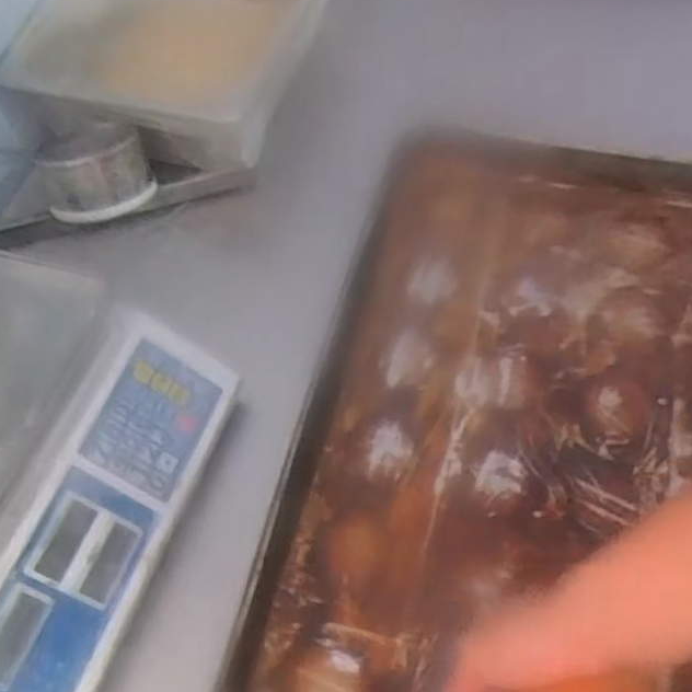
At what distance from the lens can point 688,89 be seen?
1482mm

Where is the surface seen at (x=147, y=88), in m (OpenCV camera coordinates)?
(-0.216, -0.279, 0.875)

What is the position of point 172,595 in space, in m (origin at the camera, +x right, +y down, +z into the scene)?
(-0.136, 0.195, 0.602)

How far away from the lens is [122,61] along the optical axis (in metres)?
0.87

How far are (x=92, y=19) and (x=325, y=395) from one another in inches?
19.70

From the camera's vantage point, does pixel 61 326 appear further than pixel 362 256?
No

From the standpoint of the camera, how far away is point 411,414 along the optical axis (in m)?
0.66

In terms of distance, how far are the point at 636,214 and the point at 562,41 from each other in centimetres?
72.3

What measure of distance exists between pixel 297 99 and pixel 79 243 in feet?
0.99

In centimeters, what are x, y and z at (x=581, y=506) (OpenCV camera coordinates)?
(18.5, 12.6, 60.9)

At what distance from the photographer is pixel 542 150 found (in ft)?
2.56

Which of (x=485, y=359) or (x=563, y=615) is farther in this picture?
(x=485, y=359)

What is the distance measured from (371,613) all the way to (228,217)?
0.44 m

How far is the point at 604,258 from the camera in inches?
29.61

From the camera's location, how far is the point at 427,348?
2.288 ft

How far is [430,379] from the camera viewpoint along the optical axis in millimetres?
683

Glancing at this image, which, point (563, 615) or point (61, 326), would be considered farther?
point (61, 326)

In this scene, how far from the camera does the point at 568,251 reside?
2.485ft

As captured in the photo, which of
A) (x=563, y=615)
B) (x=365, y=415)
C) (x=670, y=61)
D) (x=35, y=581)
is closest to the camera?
(x=563, y=615)

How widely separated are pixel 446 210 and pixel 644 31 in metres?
0.82

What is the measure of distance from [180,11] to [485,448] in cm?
58.6

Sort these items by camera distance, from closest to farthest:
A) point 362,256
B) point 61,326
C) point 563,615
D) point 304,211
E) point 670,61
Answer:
point 563,615, point 61,326, point 362,256, point 304,211, point 670,61

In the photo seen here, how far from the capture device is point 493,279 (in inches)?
29.07
